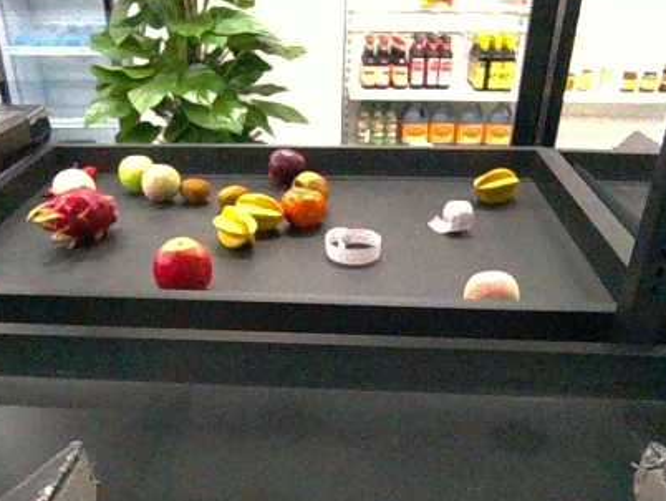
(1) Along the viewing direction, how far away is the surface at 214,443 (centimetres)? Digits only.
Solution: 72.6
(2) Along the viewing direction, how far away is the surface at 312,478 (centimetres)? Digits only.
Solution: 68.1
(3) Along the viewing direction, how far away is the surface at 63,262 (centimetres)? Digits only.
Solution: 111.6
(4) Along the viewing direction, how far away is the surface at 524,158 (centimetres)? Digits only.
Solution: 152.9
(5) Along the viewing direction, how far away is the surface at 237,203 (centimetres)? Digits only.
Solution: 126.6
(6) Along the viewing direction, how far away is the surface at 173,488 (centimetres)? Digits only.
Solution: 66.3
